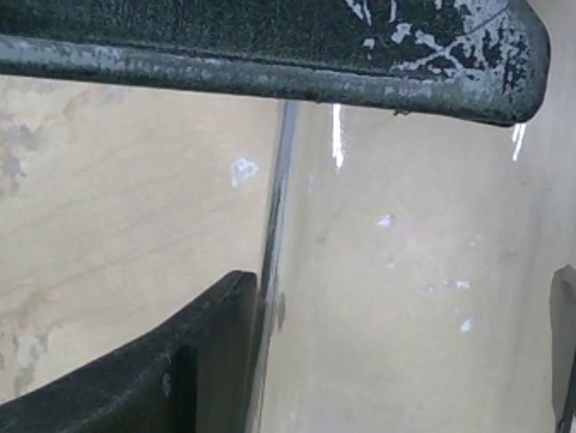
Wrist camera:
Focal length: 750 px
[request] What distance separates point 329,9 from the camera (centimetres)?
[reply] 9.1 centimetres.
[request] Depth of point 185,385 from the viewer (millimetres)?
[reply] Looks like 102 millimetres.
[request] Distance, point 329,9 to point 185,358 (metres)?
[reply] Roughly 0.049 metres.
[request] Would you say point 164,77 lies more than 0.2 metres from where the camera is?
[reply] no
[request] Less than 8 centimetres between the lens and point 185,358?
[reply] no
